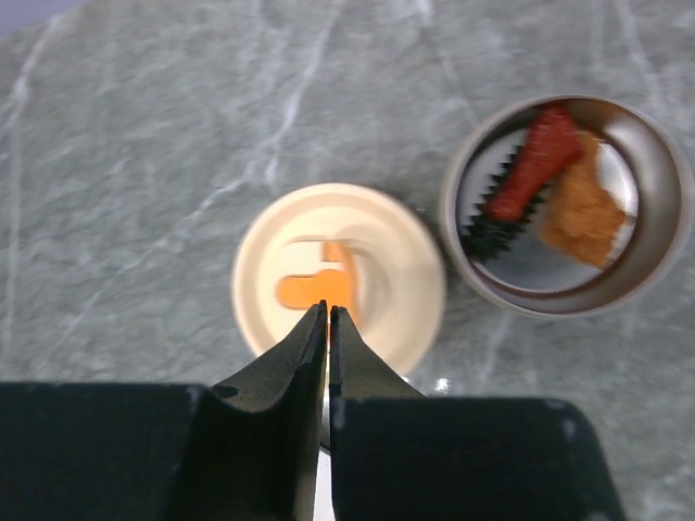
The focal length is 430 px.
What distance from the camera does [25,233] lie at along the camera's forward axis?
0.343 m

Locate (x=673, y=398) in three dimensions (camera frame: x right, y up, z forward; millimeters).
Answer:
(200, -83, 257)

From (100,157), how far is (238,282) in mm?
179

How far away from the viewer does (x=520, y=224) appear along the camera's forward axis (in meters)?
0.239

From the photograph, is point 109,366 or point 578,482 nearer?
point 578,482

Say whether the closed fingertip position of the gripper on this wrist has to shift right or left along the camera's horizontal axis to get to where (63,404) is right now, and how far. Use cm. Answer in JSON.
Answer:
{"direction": "left", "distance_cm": 1.6}

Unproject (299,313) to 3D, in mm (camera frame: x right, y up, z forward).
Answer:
(-25, -27, 231)

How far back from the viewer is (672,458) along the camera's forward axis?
0.855 ft

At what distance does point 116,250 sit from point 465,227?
25.9 centimetres

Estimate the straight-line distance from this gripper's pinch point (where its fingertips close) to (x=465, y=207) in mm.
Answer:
142

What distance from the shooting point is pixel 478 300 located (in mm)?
274

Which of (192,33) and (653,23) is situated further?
(192,33)

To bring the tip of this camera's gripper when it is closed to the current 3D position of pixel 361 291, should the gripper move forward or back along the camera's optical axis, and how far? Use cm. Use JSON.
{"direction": "forward", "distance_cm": 7.4}

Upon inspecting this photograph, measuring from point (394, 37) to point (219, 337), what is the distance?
23.9cm

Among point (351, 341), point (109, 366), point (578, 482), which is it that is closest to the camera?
point (578, 482)

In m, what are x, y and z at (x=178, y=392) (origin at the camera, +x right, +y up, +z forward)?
(-0.013, -0.010, 0.034)

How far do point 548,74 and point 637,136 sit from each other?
6.9cm

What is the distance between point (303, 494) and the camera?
77mm

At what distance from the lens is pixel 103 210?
12.81 inches

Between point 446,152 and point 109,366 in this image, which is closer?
point 446,152

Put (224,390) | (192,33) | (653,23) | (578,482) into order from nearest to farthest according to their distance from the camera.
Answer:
1. (578,482)
2. (224,390)
3. (653,23)
4. (192,33)

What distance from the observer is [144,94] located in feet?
1.010

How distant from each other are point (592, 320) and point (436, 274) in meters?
0.121

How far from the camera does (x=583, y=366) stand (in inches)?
10.45

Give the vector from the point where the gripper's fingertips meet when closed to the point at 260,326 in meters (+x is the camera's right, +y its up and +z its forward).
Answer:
(-0.042, -0.018, 0.090)

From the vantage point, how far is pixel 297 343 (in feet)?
0.342
